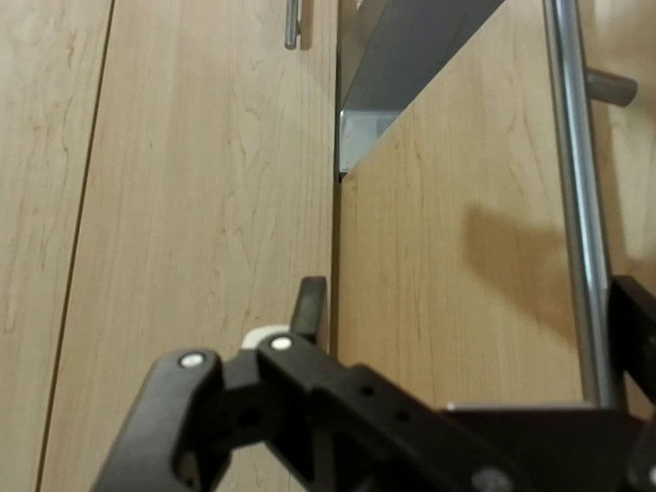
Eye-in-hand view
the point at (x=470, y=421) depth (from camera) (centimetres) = 8.9
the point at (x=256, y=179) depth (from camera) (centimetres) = 50.9
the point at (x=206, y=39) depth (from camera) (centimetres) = 56.1
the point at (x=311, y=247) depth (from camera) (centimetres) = 48.3
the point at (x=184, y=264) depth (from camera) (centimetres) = 49.3
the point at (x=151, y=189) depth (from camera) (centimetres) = 51.9
